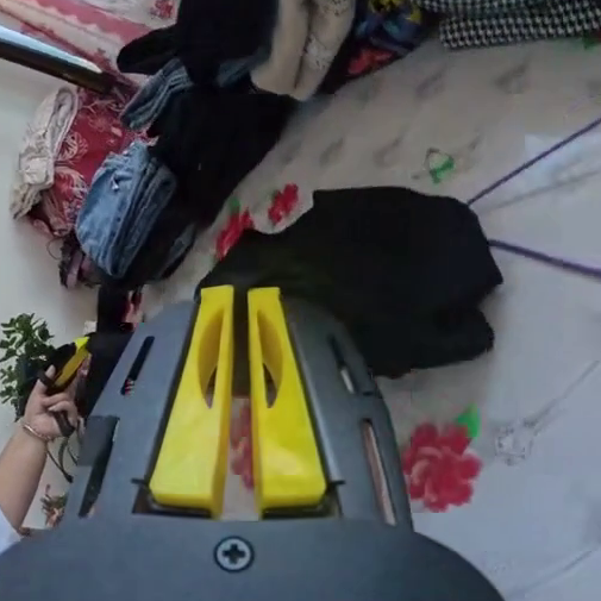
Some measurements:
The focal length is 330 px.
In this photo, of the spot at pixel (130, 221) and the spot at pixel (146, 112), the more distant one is the spot at pixel (130, 221).
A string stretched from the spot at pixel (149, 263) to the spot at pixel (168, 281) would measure 10.3 centimeters.
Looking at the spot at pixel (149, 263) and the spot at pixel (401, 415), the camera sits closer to the spot at pixel (401, 415).
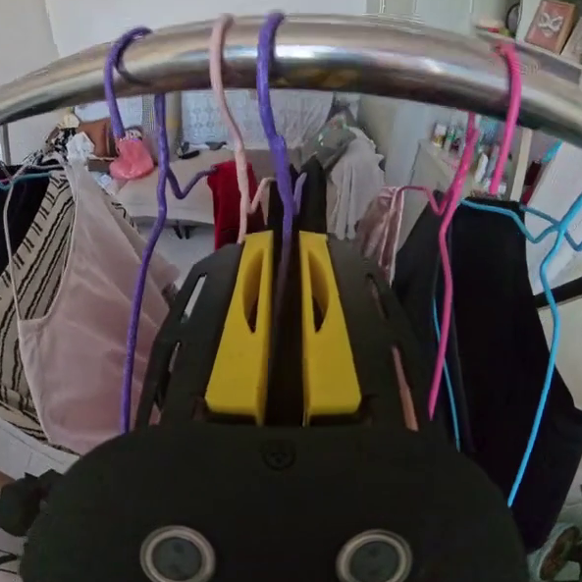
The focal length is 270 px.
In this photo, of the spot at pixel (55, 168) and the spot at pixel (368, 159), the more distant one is the spot at pixel (368, 159).
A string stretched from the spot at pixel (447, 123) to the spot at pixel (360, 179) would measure 46.4 centimeters.
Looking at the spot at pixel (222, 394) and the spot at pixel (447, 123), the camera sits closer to the spot at pixel (222, 394).
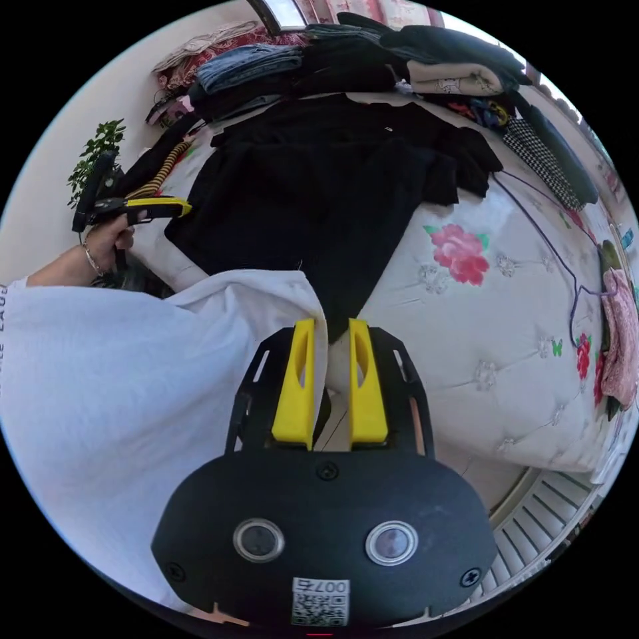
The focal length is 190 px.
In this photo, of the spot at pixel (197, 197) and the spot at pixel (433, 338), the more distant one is the spot at pixel (197, 197).
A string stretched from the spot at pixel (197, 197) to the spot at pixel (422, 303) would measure 42.1 centimeters.
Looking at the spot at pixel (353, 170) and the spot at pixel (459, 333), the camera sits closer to the spot at pixel (459, 333).
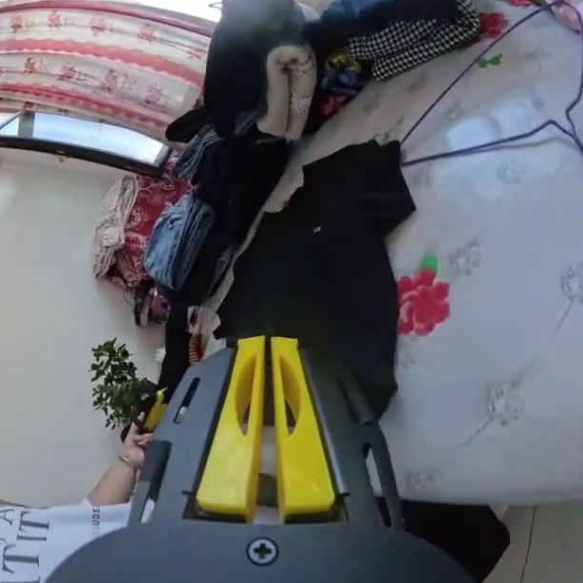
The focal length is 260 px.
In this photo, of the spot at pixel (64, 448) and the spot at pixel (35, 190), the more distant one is the spot at pixel (35, 190).
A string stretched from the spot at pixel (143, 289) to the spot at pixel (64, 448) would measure 109.6 centimeters.
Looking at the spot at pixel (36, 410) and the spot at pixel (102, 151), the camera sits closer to the spot at pixel (36, 410).
